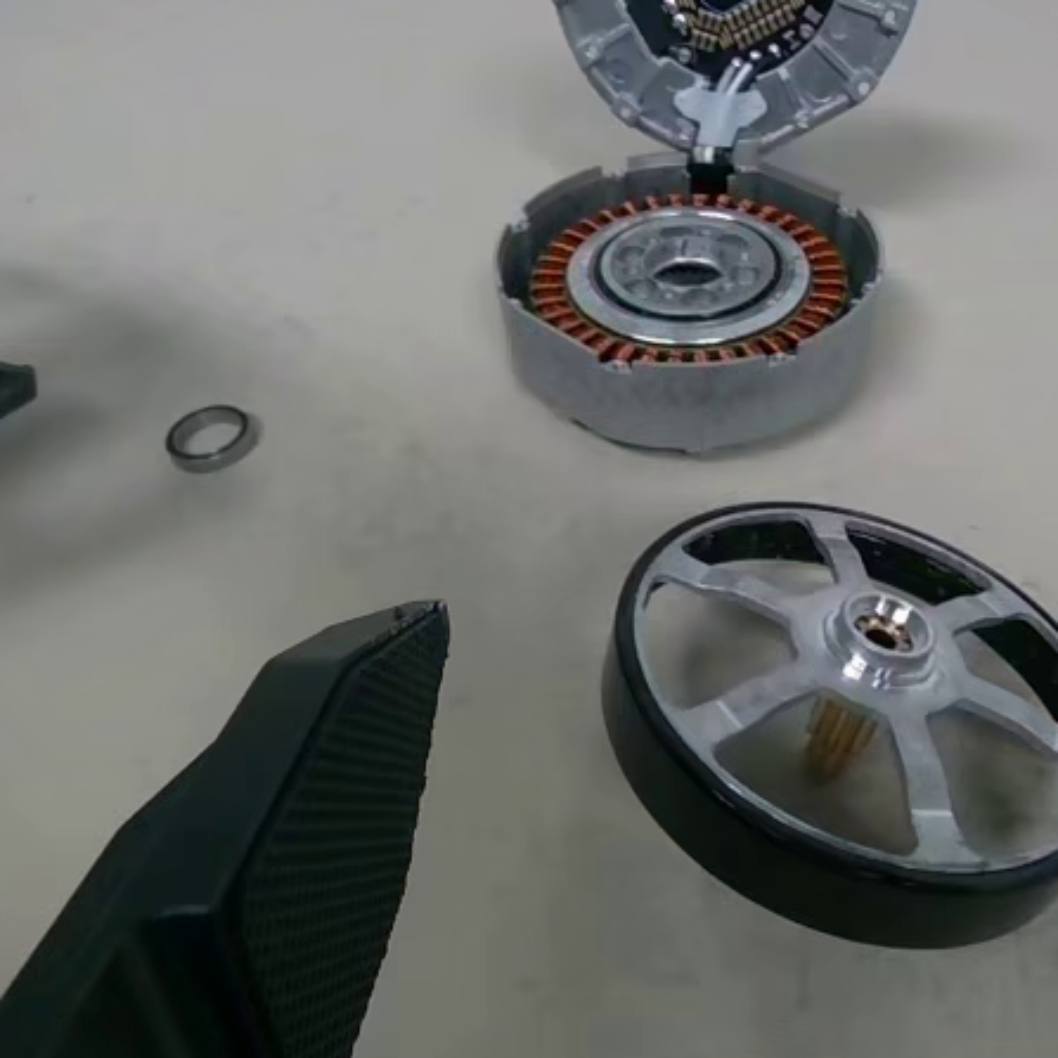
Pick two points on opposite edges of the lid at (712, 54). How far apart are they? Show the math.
Physical size ≈ 8.2 cm
Opposite edges: (576, 54), (893, 54)
Apparent size = 893 - 576 = 317 px
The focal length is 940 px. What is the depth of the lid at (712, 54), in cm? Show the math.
Distance = focal length × physical size / apparent size = 940 × 8.2 / 317 = 24.3 cm
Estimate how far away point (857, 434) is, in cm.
22.2
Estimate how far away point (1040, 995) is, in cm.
13.9
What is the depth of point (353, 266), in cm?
27.8
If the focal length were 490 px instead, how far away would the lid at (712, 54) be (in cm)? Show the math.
Distance = focal length × physical size / apparent size = 490 × 8.2 / 317 = 12.7 cm
